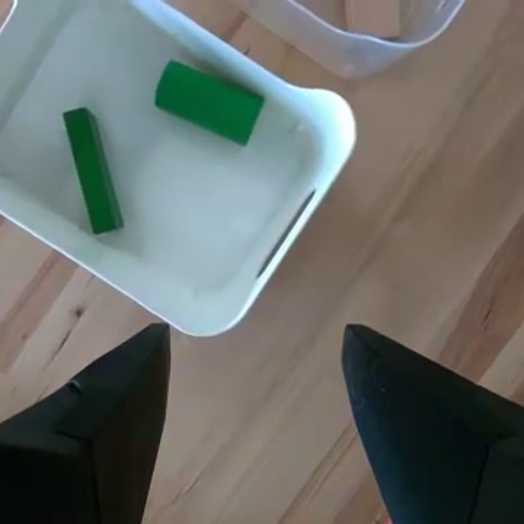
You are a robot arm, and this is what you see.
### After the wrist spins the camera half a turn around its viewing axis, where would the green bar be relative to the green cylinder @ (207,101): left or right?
Right.

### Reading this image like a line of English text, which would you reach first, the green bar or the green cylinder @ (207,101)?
The green bar.

